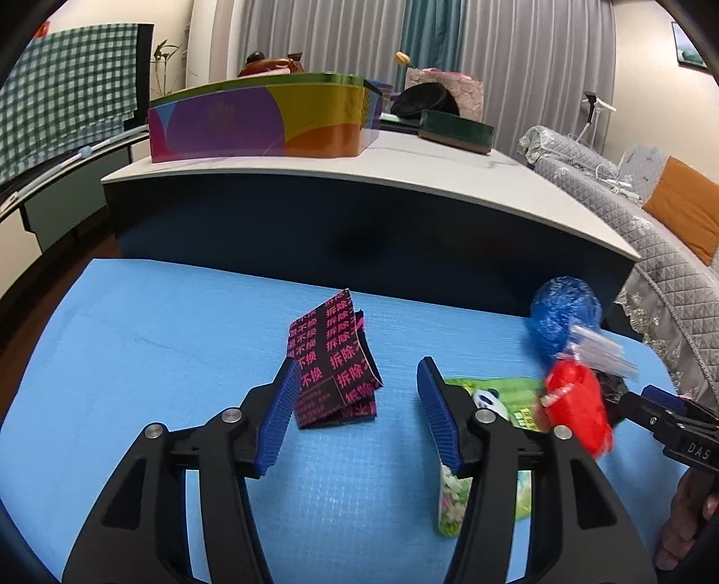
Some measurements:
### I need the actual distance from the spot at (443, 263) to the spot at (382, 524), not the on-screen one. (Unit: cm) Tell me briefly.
The distance is about 17.8 centimetres.

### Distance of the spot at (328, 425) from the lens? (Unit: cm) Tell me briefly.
Estimated at 14.2 centimetres.

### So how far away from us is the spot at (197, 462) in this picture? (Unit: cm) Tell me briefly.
About 6.1 centimetres from the camera.

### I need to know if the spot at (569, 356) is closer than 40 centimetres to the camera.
Yep.

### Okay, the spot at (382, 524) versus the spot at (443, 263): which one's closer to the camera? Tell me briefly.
The spot at (382, 524) is closer to the camera.

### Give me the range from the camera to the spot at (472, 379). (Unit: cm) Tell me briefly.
Approximately 16.0 centimetres.

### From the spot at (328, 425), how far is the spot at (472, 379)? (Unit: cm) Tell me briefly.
Somewhere around 9.3 centimetres.

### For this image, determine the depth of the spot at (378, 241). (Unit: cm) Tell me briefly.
Depth: 20.1 centimetres.

